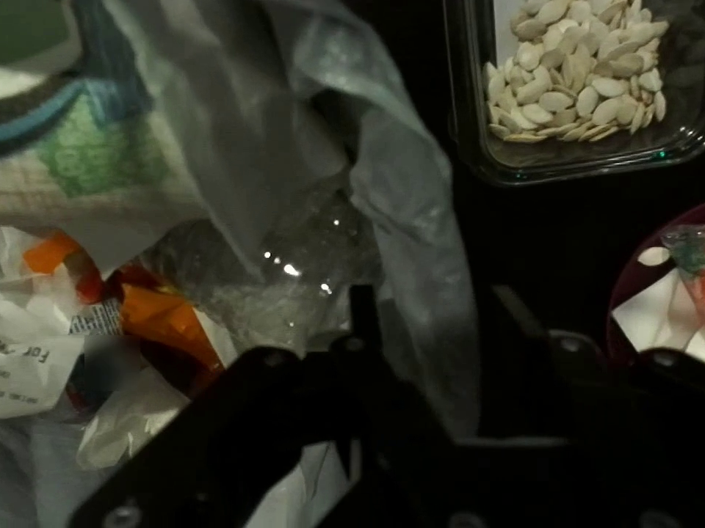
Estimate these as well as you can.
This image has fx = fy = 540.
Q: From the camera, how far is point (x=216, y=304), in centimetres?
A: The depth is 19.3 centimetres.
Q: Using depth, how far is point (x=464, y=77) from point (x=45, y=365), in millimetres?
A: Best guess: 250 millimetres.
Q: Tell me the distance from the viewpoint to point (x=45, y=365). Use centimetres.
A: Roughly 15.6 centimetres from the viewpoint.
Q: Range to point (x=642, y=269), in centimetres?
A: I'd estimate 39.5 centimetres.
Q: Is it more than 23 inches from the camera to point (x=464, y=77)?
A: no
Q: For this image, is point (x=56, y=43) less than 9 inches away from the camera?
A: yes
